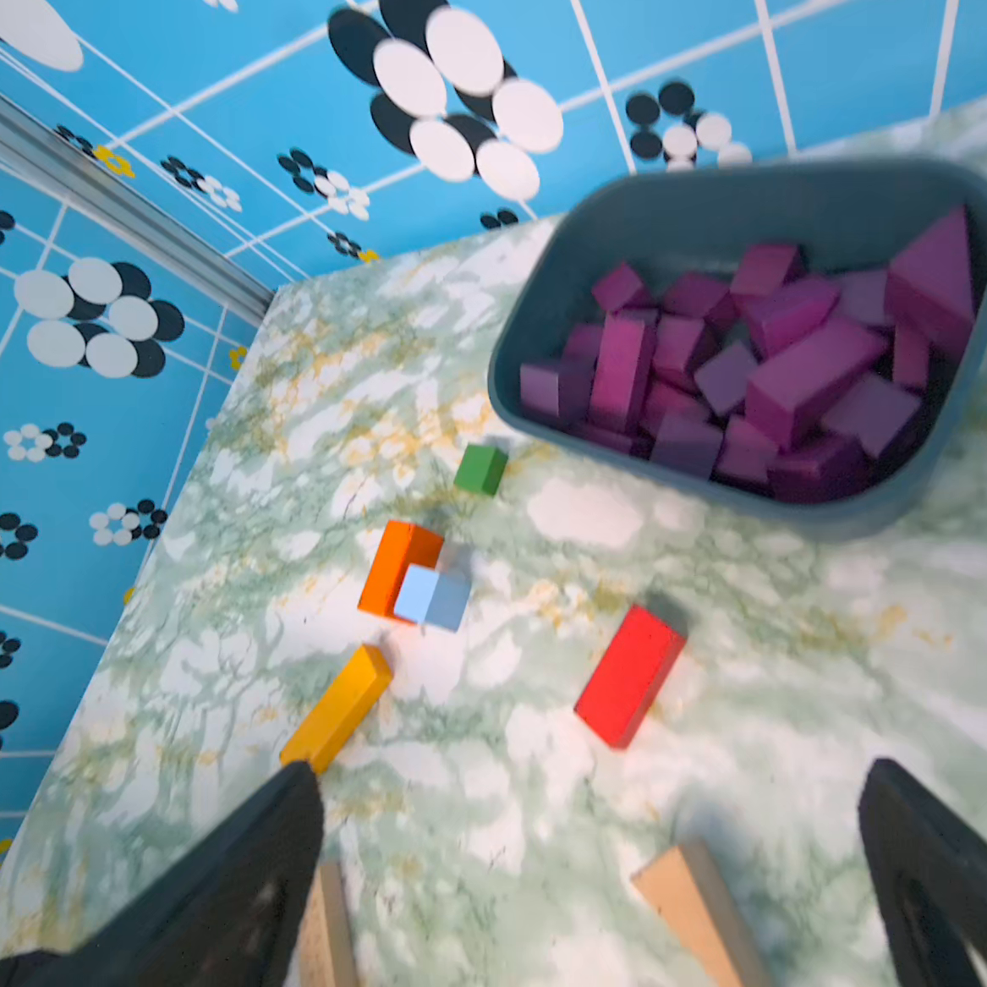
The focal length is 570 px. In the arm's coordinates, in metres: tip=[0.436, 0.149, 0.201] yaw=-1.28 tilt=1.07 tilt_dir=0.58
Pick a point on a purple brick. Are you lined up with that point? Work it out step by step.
Purple brick: at (810, 372)
Where the gripper would land, going straight down: (782, 818)
Offset right in the image ~ 0.049 m
Offset up in the image ~ 0.162 m
Image right, in the arm's axes = (cos(yaw), sin(yaw)) = (cos(-1.28), sin(-1.28)) = (0.287, -0.958)
Image up, in the arm's axes = (-sin(yaw), cos(yaw)) = (0.958, 0.287)
Move = offset right * image right + offset up * image up = 0.049 * (0.287, -0.958) + 0.162 * (0.958, 0.287) = (0.169, 0.000) m
Goal = tip + move = (0.436, 0.149) + (0.169, 0.000) = (0.605, 0.149) m
Distance to move = sqrt(0.169**2 + 0.000**2) = 0.169 m
Lined up (within 0.02 m)? 0.169 >= 0.02, so no
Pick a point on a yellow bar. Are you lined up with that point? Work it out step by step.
Yellow bar: at (348, 700)
Where the gripper would land, going straight down: (782, 818)
Offset right in the image ~ -0.253 m
Offset up in the image ~ 0.059 m
Image right, in the arm's axes = (cos(yaw), sin(yaw)) = (cos(-1.28), sin(-1.28)) = (0.287, -0.958)
Image up, in the arm's axes = (-sin(yaw), cos(yaw)) = (0.958, 0.287)
Move = offset right * image right + offset up * image up = -0.253 * (0.287, -0.958) + 0.059 * (0.958, 0.287) = (-0.016, 0.259) m
Goal = tip + move = (0.436, 0.149) + (-0.016, 0.259) = (0.420, 0.408) m
Distance to move = sqrt((-0.016)**2 + 0.259**2) = 0.259 m
Lined up (within 0.02 m)? 0.259 >= 0.02, so no
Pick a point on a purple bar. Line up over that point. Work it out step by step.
Purple bar: at (782, 316)
Where the gripper would land, going straight down: (782, 818)
Offset right in the image ~ 0.043 m
Offset up in the image ~ 0.197 m
Image right, in the arm's axes = (cos(yaw), sin(yaw)) = (cos(-1.28), sin(-1.28)) = (0.287, -0.958)
Image up, in the arm's axes = (-sin(yaw), cos(yaw)) = (0.958, 0.287)
Move = offset right * image right + offset up * image up = 0.043 * (0.287, -0.958) + 0.197 * (0.958, 0.287) = (0.201, 0.015) m
Goal = tip + move = (0.436, 0.149) + (0.201, 0.015) = (0.637, 0.164) m
Distance to move = sqrt(0.201**2 + 0.015**2) = 0.202 m
Lined up already (within 0.02 m)? 0.202 >= 0.02, so no
